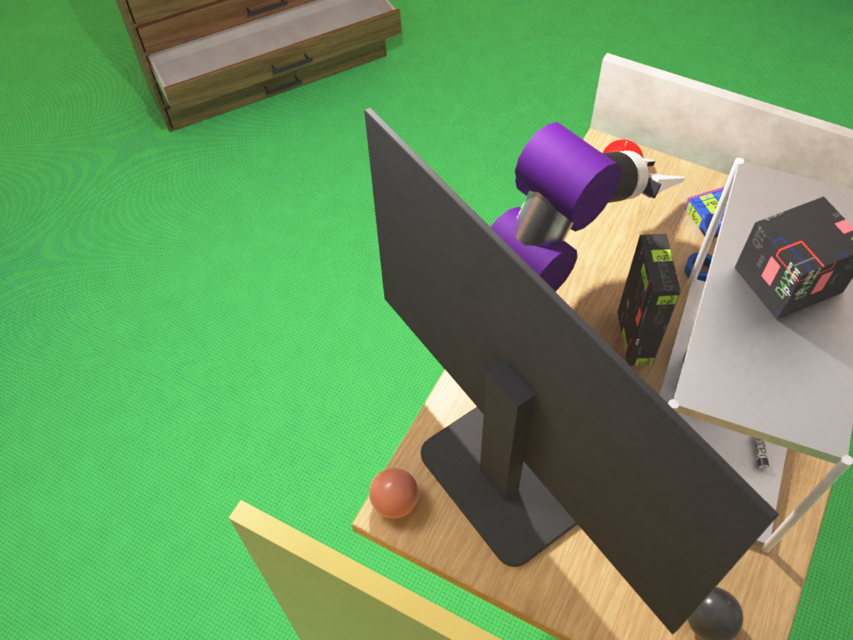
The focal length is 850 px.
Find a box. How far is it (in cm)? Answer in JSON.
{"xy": [798, 257], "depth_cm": 93.6}
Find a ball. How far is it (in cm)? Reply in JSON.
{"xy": [717, 616], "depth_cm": 101.4}
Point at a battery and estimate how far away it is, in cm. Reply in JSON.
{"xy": [760, 453], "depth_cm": 116.9}
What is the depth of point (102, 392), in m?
2.27
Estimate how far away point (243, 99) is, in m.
2.85
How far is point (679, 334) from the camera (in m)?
1.29
